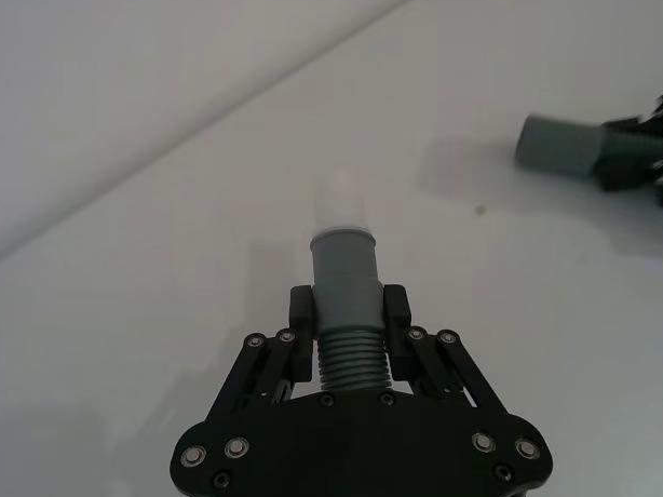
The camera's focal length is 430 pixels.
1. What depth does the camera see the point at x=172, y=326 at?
Its depth is about 205 mm.
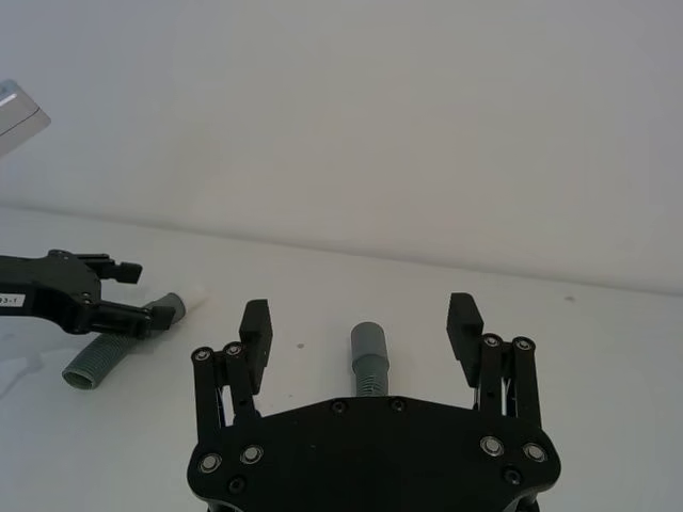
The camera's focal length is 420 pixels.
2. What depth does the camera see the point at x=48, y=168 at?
Its depth is about 540 mm.
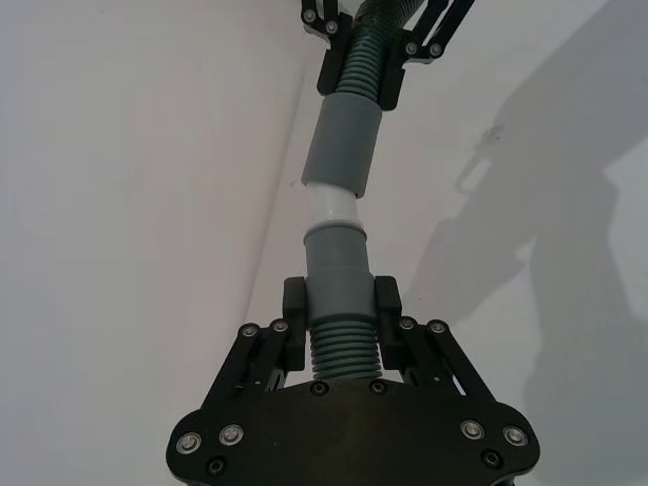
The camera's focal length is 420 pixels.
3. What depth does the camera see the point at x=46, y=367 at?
Its depth is about 384 mm.
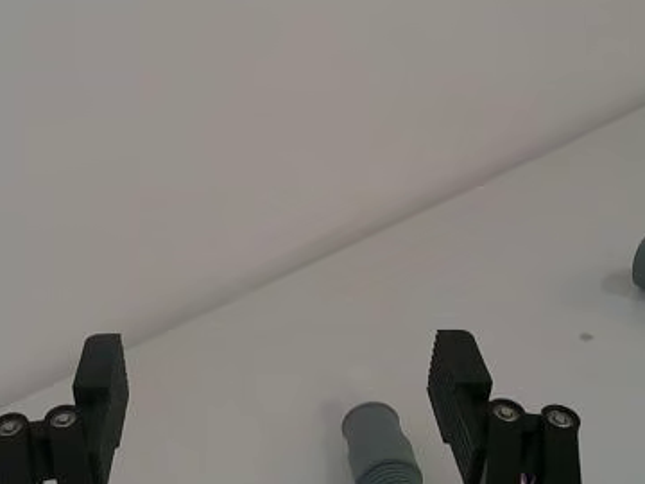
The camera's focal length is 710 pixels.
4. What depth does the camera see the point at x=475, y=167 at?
Its depth is about 538 mm.
